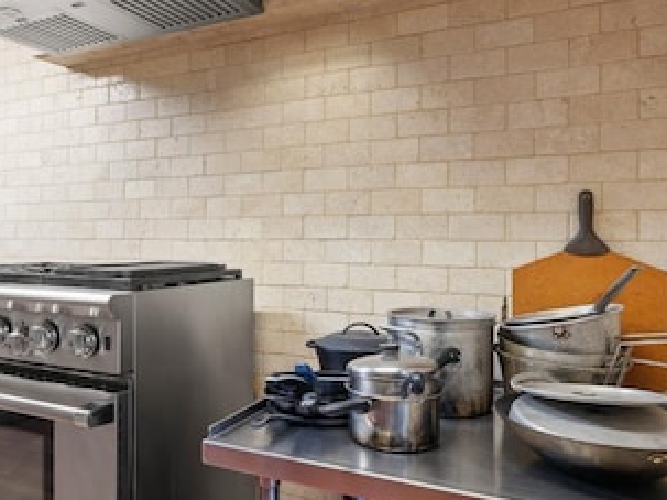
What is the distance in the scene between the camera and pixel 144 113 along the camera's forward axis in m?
2.44

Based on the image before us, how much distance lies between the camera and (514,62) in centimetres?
192

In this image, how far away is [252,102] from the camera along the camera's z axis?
2.25 meters

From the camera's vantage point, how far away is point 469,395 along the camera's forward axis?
1.54m

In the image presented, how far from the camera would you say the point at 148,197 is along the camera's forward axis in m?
2.43

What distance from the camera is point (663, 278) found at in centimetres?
175

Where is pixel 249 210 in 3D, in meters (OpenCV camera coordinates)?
(-0.34, -0.15, 2.25)

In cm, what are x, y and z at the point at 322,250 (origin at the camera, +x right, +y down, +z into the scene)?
(-6, 0, 213)

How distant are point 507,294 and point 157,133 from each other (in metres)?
1.50

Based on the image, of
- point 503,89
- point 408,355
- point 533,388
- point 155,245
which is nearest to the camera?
point 533,388

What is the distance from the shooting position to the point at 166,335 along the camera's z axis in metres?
1.66

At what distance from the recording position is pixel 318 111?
215 cm

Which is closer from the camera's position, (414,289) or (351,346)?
(351,346)

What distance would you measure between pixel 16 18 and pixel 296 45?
989mm

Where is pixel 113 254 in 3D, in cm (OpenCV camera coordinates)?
(-99, 2, 250)

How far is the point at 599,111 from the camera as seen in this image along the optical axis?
183cm

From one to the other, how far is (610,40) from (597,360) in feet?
3.04

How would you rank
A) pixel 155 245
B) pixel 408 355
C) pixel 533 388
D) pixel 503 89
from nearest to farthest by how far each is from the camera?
pixel 533 388 → pixel 408 355 → pixel 503 89 → pixel 155 245

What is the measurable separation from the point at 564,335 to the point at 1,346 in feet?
5.11

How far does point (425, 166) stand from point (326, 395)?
892 millimetres

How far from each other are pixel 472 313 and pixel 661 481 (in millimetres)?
573

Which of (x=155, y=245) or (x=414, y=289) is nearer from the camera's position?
(x=414, y=289)

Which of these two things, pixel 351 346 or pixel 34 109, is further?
pixel 34 109
